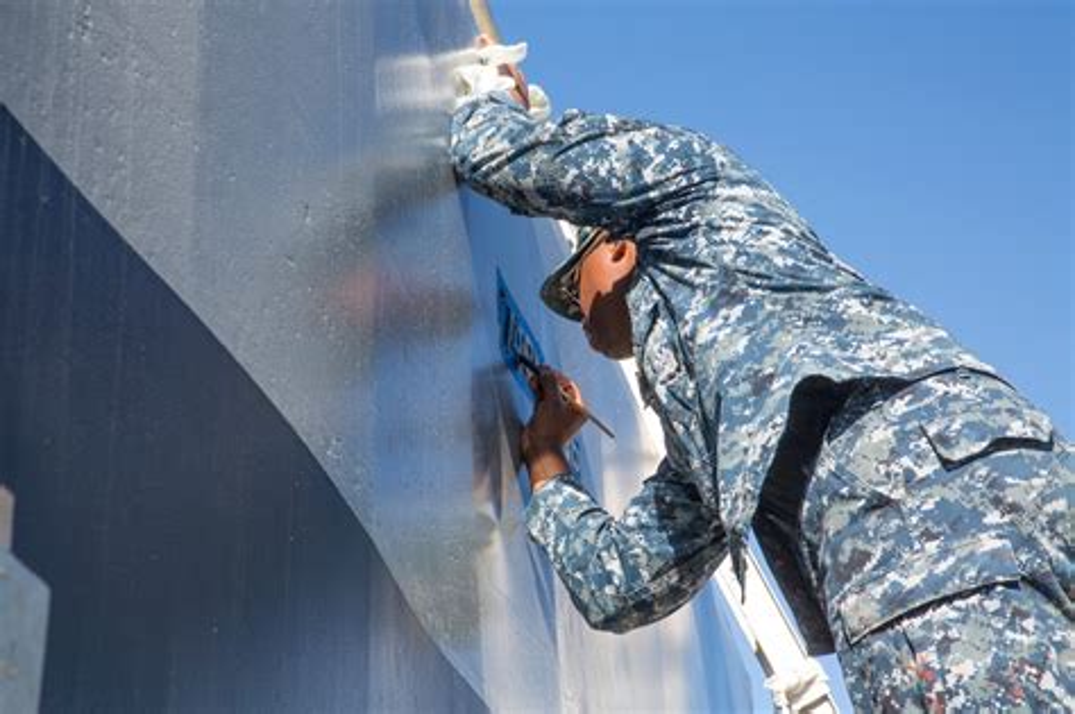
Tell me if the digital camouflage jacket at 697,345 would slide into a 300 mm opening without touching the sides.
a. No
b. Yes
a.
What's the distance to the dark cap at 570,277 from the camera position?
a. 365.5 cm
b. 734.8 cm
a.
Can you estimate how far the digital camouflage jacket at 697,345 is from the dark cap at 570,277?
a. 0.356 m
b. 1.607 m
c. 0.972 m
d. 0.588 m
d.
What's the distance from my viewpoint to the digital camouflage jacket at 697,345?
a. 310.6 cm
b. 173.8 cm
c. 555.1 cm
a.
